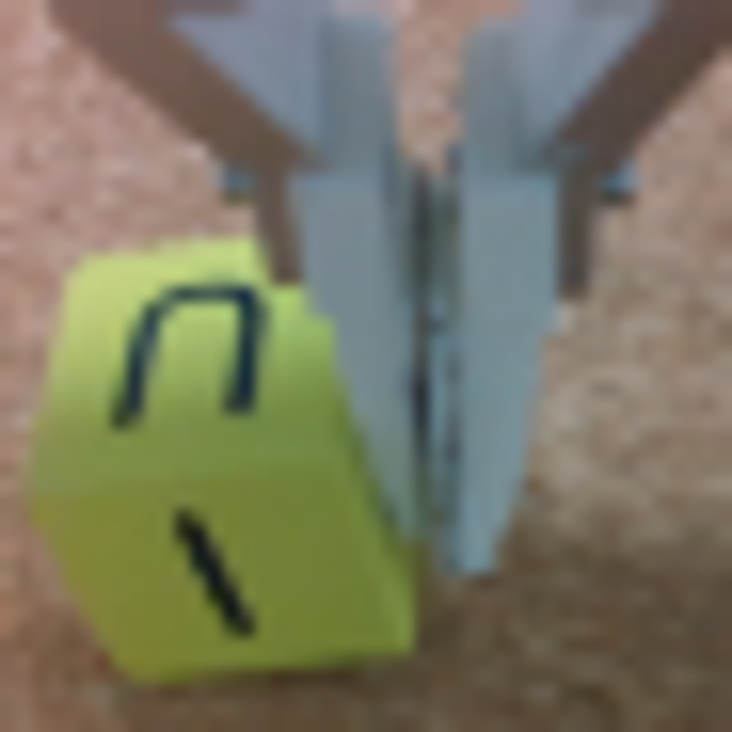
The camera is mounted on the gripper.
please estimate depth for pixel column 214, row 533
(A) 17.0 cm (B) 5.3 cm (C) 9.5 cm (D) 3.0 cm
A
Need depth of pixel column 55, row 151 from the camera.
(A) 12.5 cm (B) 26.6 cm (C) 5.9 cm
B
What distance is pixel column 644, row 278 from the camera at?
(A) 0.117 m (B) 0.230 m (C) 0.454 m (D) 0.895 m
B
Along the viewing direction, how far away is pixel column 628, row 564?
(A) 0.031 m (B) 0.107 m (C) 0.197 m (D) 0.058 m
C
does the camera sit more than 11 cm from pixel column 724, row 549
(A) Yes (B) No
A
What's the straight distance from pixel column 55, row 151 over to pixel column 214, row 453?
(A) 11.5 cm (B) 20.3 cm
A
